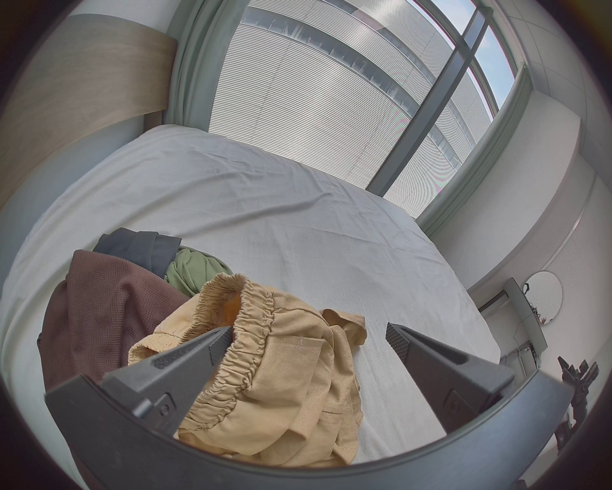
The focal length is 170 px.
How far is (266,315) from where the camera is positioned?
0.368 feet

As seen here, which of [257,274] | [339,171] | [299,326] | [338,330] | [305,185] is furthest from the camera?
[339,171]

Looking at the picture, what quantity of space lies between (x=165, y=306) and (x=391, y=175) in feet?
4.944

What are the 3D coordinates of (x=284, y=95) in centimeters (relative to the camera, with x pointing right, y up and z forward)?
(-12.9, 89.0, 76.9)

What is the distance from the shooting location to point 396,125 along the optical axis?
40.23 inches

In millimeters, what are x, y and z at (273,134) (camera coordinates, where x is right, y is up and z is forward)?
(-212, 706, 927)

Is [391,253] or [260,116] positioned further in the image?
[260,116]

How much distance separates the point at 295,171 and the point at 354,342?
0.776 m

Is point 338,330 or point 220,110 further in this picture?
point 220,110

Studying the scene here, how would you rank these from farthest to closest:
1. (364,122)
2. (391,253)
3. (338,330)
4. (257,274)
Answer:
(364,122) → (391,253) → (257,274) → (338,330)

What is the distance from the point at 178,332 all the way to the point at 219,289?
73 mm

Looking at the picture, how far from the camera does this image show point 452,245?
152.7 centimetres

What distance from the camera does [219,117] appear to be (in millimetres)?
761

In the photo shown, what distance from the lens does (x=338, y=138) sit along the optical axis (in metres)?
1.037

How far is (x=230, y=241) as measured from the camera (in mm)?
317

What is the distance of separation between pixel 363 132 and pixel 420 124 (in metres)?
0.484

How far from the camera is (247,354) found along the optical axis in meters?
0.089

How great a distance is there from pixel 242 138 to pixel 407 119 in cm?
126.2

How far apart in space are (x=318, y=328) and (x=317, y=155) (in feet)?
3.950

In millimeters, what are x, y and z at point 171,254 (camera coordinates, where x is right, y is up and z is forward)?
(-195, -13, 198)

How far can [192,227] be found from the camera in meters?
0.291

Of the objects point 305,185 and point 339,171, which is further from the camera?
point 339,171

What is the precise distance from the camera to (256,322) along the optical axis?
103 millimetres
